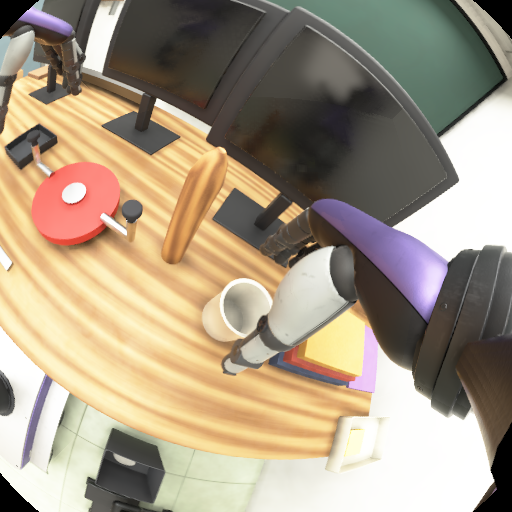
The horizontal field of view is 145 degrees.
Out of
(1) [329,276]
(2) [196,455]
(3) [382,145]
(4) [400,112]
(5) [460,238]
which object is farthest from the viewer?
(2) [196,455]

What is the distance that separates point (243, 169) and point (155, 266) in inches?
18.51

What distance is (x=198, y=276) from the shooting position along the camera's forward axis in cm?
41.0

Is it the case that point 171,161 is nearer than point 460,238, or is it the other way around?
point 171,161

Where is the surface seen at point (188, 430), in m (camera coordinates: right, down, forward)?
(-0.121, 0.312, 0.252)

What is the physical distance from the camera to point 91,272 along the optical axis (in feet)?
0.945

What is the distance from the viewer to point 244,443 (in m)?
0.282

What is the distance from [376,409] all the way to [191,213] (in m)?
1.004

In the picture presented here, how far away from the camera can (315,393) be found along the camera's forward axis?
1.377 ft

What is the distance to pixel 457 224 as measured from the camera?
2.180 ft

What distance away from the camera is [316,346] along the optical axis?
0.376 m

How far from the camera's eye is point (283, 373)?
406 millimetres

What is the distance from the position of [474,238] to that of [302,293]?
3.557 feet

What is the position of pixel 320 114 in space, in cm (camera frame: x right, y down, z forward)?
(11.6, -25.3, 28.8)

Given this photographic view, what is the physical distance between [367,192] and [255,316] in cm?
34.7

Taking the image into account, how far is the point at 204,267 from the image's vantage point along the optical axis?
427 mm

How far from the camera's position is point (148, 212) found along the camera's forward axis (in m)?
0.407

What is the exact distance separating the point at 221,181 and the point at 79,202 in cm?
31.1

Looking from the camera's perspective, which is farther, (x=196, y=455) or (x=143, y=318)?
(x=196, y=455)

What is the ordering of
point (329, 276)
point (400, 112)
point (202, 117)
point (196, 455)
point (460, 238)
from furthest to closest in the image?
point (196, 455)
point (460, 238)
point (202, 117)
point (400, 112)
point (329, 276)

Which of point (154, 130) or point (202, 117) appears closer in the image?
point (202, 117)

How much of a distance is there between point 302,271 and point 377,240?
0.054 m

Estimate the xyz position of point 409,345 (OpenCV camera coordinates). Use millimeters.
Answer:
(72, 42, 69)
